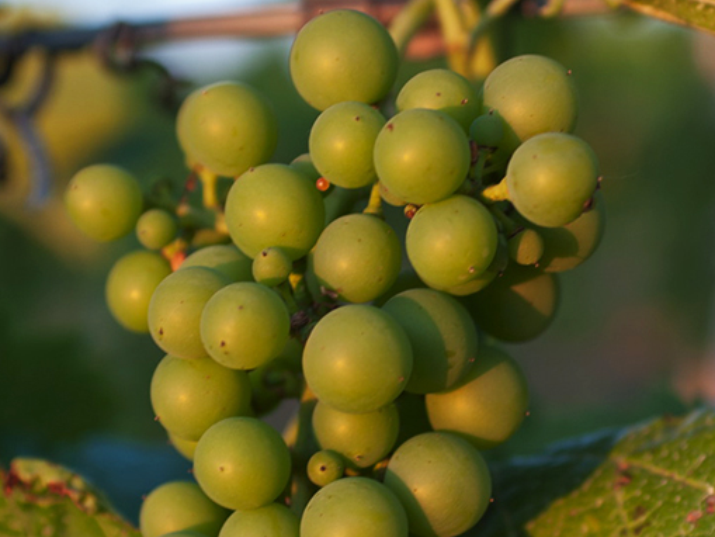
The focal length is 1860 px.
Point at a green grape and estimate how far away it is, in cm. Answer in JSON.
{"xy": [440, 484], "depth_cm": 22.3}
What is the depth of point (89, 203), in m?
0.244
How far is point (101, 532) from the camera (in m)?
0.261
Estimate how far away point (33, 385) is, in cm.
39.5
